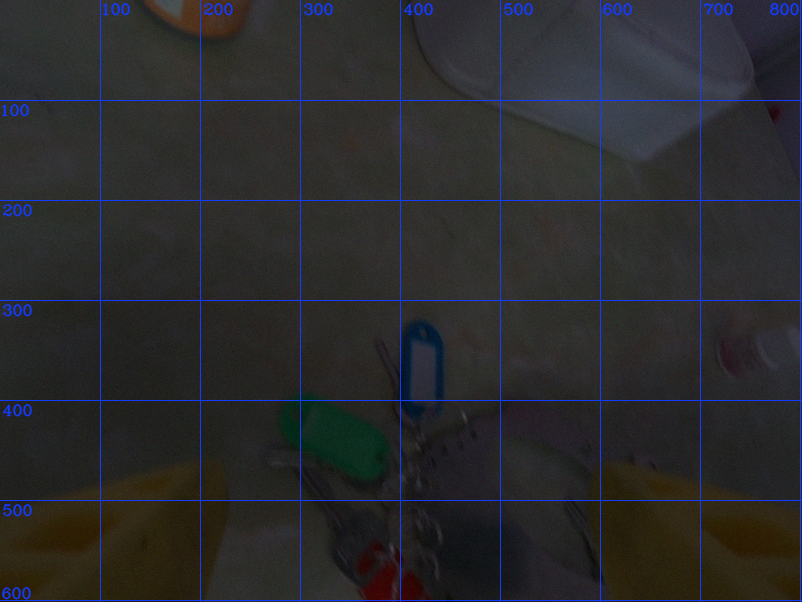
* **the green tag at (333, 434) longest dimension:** 1.9 inches
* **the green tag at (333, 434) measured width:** 0.8 inches
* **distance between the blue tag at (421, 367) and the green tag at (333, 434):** 2.2 inches
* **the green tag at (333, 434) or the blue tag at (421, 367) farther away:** the blue tag
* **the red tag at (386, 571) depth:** 7.5 inches
